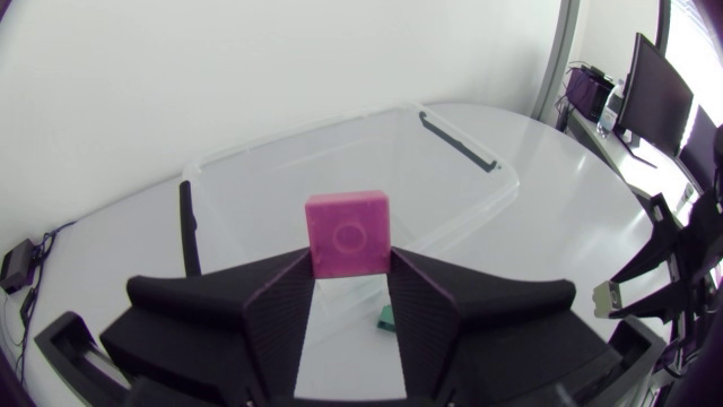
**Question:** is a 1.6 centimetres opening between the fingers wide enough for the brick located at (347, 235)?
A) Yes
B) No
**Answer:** B

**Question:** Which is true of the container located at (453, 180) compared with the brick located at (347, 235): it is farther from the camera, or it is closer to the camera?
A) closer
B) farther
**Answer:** B

